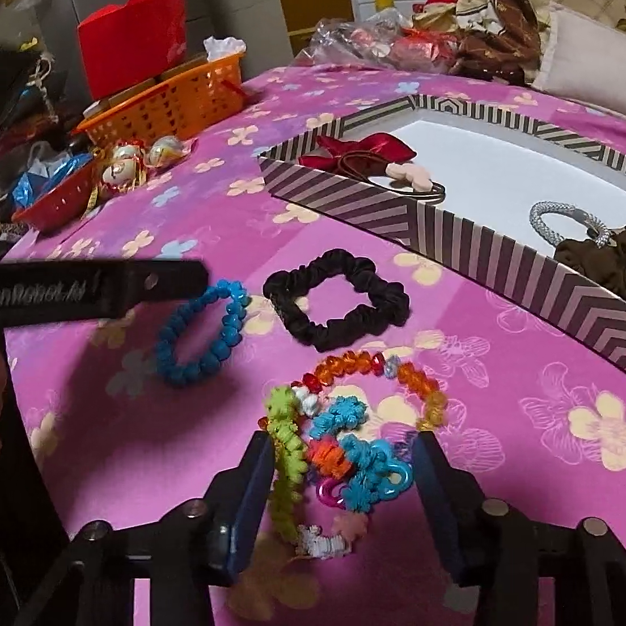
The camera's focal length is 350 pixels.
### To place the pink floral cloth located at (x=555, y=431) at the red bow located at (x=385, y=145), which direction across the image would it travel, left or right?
Left.

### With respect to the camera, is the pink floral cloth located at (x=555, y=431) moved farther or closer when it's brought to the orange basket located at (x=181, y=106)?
Farther.

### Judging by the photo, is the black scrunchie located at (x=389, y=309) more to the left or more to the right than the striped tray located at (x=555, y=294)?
Left.

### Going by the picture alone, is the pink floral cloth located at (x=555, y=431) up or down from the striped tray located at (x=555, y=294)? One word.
Down.

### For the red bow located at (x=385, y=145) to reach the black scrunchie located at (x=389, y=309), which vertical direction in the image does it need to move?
Down.

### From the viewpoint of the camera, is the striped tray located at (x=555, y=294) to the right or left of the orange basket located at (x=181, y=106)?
Right.

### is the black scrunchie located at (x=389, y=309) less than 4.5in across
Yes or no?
Yes.

